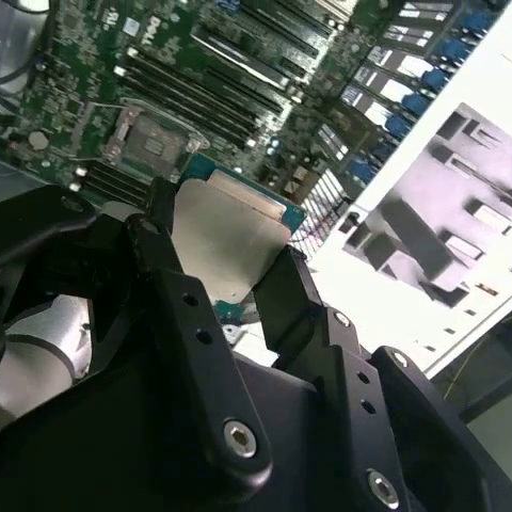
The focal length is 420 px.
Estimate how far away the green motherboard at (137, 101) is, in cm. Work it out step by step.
Real size ≈ 32.5 cm
Edge pixels: (21, 101), (336, 101)
Apparent size = 336 - 21 = 315 px
Depth = focal length × real size / apparent size = 420 × 32.5 / 315 = 43.3 cm
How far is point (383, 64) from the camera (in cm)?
36.9
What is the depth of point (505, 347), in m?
1.580
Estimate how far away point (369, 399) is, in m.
0.086
